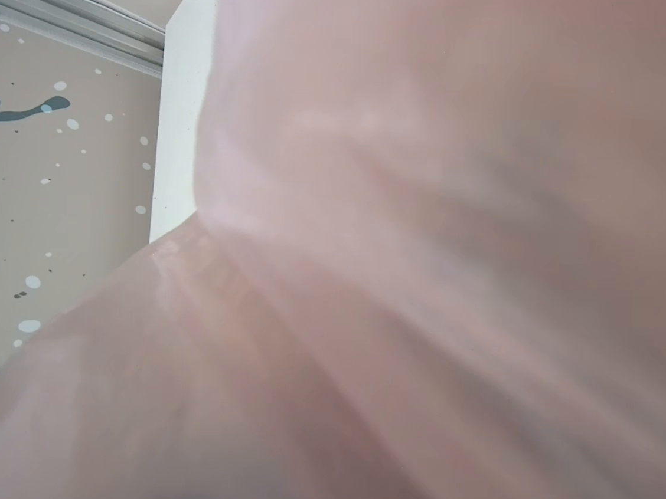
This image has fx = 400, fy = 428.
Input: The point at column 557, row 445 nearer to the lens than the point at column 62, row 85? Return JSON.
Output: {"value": true}
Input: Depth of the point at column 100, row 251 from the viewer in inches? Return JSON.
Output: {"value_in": 17.9}
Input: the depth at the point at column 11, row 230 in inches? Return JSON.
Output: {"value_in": 16.1}
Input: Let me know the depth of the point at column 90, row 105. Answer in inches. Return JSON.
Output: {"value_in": 18.2}
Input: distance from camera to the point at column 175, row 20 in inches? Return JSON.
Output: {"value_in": 16.9}
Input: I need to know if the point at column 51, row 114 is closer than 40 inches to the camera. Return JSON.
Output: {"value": true}
